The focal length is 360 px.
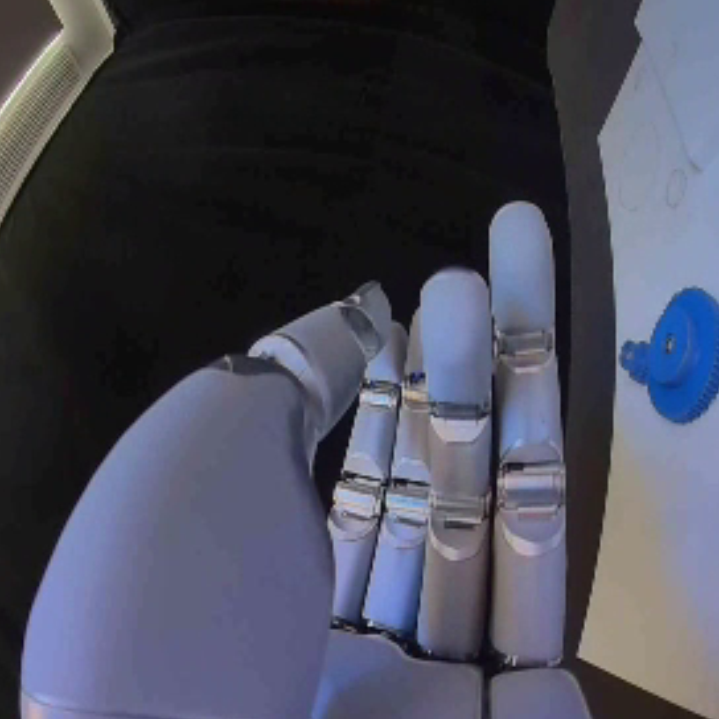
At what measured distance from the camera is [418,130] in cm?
84.2

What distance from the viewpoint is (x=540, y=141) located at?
83.0 cm

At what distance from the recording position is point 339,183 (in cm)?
80.0

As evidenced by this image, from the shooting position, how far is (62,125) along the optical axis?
1.06 meters

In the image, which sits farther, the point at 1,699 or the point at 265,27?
the point at 265,27

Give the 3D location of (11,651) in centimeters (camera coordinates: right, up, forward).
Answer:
(-85.3, -57.3, 48.0)

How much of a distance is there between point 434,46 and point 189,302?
36.56 inches

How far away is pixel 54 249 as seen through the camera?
32.79 inches

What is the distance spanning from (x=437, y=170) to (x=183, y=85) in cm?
86.0

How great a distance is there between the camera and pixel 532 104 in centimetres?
87.5

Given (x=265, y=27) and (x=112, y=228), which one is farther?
(x=265, y=27)

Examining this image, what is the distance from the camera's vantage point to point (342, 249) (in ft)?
2.44

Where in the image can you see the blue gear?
[685,350]

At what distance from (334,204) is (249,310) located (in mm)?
268

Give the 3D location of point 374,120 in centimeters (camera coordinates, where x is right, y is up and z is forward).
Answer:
(5.2, 48.8, 86.0)

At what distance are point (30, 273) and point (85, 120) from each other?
1.918 feet

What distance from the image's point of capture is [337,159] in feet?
2.70
